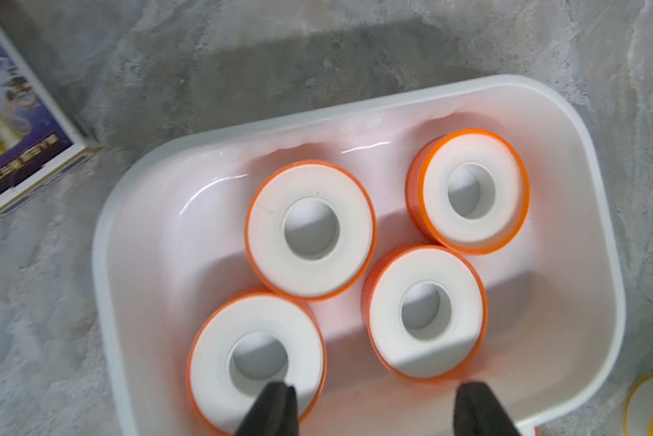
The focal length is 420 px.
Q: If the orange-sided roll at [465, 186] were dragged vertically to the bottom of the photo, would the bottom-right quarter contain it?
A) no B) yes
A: B
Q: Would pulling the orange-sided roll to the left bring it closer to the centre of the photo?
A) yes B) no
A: A
